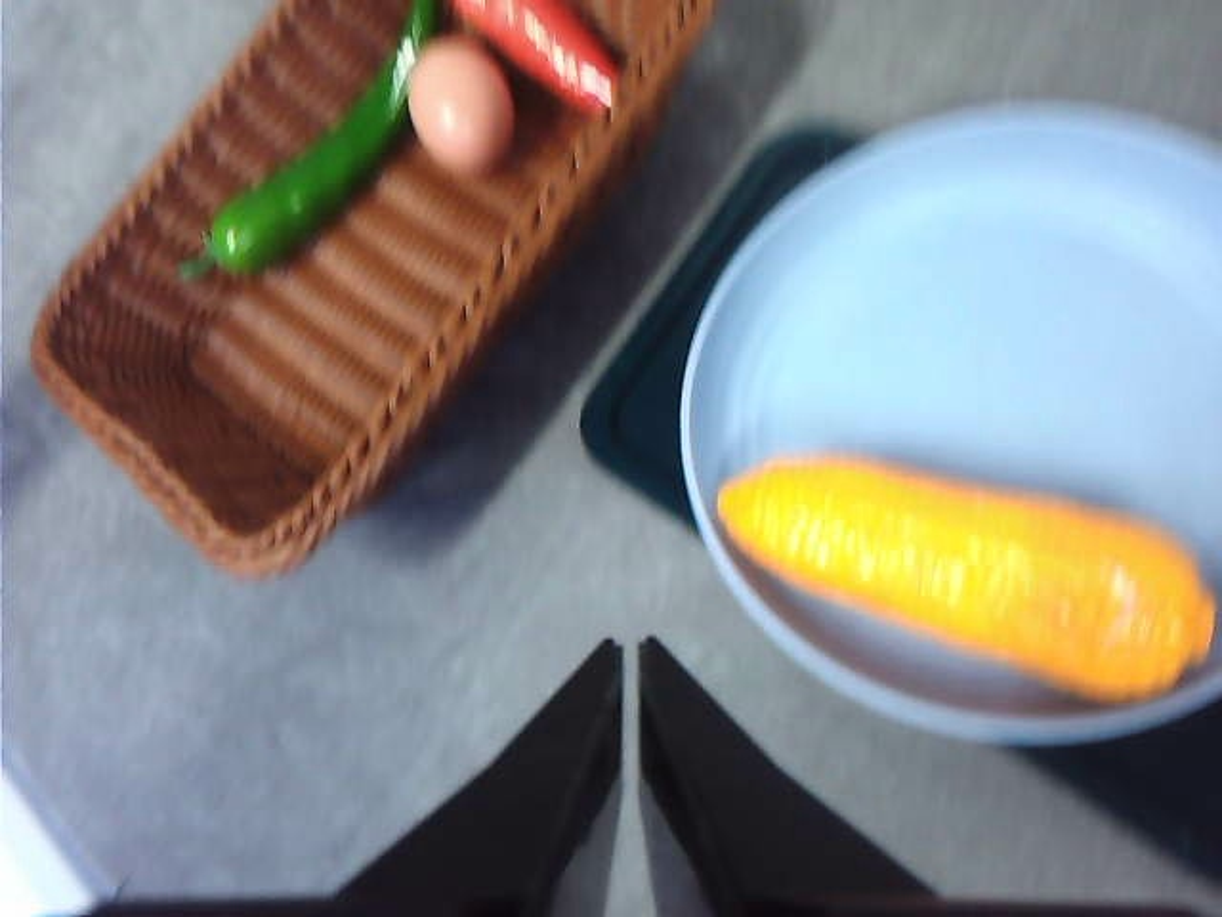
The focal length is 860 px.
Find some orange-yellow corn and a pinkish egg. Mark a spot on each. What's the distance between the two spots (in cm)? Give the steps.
Orange-yellow corn: pixel (1083, 597), depth ≈ 22.6 cm
Pinkish egg: pixel (461, 90), depth ≈ 35.6 cm
Offset across the image ≈ 26.5 cm
Depth offset = 35.6 − 22.6 = 13.0 cm
Total distance = √(offset across the image² + depth offset²) = √(26.5² + 13.0²) = 29.5 cm
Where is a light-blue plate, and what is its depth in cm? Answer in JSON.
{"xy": [982, 300], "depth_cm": 30.5}
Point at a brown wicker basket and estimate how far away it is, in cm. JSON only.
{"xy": [256, 402], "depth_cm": 39.4}
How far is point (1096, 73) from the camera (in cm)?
32.5
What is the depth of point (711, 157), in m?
0.367
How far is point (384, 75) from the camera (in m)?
0.389
